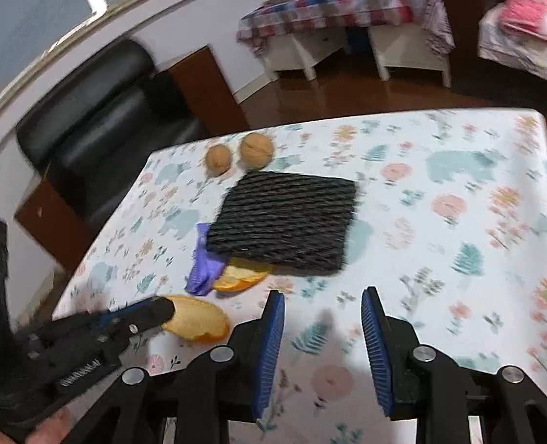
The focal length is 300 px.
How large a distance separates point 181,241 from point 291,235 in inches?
5.48

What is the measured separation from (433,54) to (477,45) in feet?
0.85

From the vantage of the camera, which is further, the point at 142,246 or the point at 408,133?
the point at 142,246

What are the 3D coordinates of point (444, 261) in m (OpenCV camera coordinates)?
(0.104, 0.025, 0.162)

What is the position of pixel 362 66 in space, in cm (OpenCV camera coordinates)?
(50.8, -94.6, 158.7)

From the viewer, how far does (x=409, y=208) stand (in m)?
0.20

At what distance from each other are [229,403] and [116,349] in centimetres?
11.2

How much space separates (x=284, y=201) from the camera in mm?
216

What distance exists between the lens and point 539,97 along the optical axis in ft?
2.34

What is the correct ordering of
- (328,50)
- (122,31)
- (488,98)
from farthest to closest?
1. (328,50)
2. (122,31)
3. (488,98)

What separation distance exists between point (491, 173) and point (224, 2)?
6.489ft

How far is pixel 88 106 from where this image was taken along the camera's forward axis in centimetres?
114.9

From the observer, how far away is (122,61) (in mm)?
1195

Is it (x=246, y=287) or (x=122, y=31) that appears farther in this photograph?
(x=122, y=31)

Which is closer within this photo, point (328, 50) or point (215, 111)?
point (215, 111)

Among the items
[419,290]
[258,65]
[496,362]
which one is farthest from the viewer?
[258,65]

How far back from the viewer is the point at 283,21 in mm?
1450

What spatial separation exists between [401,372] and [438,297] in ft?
0.33

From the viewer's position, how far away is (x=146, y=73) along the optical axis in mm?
1258

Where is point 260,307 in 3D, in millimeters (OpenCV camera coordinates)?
(-10, 59, 203)

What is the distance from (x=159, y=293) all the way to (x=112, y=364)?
0.400 feet

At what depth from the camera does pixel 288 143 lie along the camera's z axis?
0.31 meters

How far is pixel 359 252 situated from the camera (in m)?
0.20
